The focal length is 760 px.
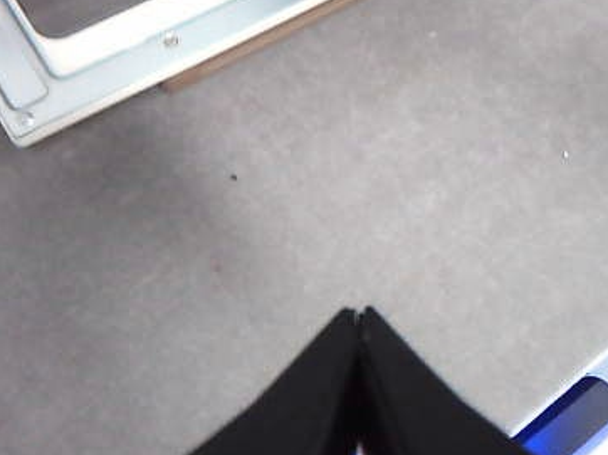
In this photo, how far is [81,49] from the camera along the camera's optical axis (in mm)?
368

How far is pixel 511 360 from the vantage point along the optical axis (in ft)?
1.249

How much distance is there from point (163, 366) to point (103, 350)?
2.9 cm

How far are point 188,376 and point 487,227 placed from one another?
0.558 feet

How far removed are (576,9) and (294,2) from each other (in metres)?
0.184

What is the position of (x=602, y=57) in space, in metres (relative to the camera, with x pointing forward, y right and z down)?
(0.439, 0.177, -0.101)

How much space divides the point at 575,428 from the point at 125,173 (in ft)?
0.851

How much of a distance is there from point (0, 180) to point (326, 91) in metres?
0.173

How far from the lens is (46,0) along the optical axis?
422 millimetres

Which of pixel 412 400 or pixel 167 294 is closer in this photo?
pixel 412 400

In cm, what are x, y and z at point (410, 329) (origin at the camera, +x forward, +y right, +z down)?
(38.2, 5.3, 5.1)

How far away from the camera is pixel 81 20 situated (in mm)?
420

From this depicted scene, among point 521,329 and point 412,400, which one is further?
point 521,329

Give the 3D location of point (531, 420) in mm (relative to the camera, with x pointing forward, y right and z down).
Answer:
(374, 111, 94)

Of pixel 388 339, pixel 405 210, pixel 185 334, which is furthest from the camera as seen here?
pixel 405 210

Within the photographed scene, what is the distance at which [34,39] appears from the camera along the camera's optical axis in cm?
36.8

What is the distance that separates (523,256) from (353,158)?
0.341 ft

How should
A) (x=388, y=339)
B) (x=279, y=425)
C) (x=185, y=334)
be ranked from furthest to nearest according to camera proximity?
(x=185, y=334)
(x=388, y=339)
(x=279, y=425)

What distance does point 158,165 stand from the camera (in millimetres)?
399

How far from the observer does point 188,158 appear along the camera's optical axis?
0.401 metres

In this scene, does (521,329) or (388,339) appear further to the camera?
(521,329)

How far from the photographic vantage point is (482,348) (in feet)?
1.252

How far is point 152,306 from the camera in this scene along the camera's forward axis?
0.376 metres
